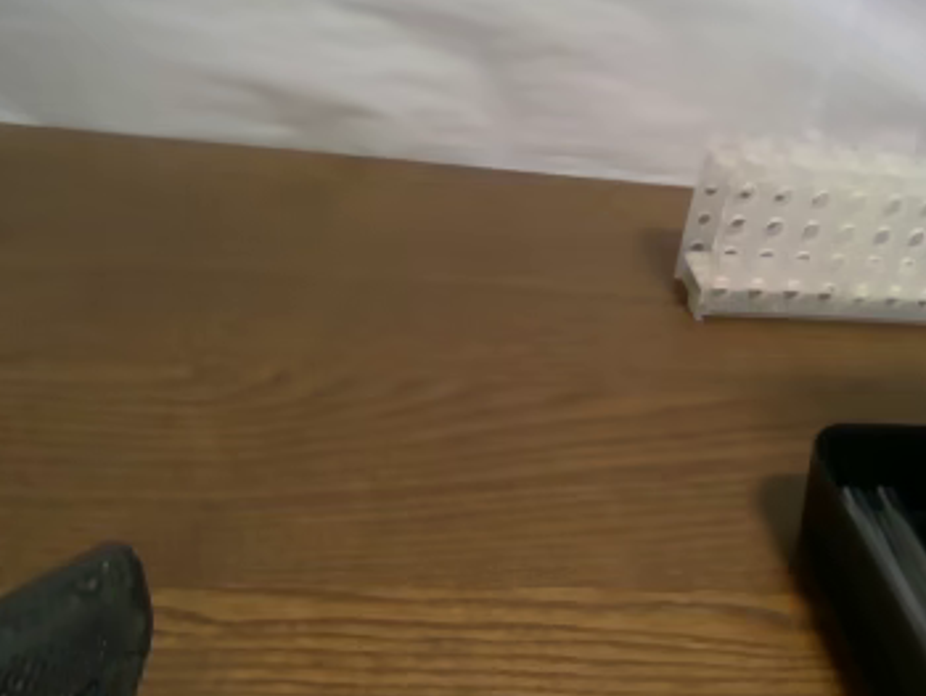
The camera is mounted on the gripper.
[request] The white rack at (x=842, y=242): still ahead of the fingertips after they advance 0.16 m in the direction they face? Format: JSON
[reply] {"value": true}
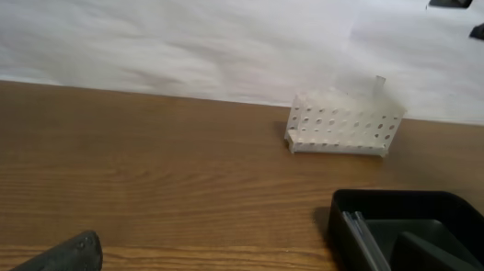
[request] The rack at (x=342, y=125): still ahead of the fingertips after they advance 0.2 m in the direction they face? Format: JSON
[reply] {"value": true}
